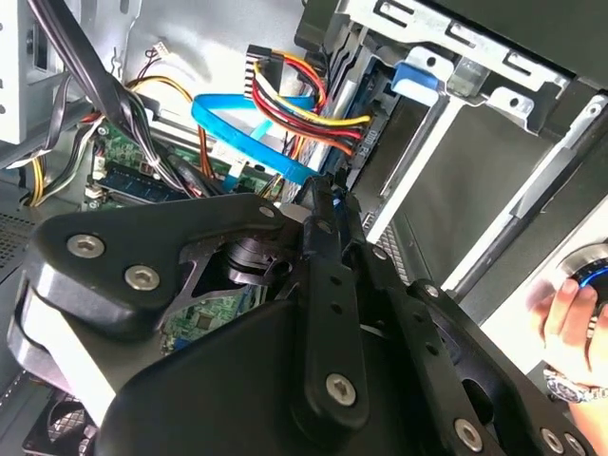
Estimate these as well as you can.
the point at (216, 34) distance from viewpoint (m): 0.27
line length the point at (109, 173) to the point at (434, 244) (m): 0.25
point-to-point distance the point at (541, 301)–the point at (289, 175) (m): 0.35
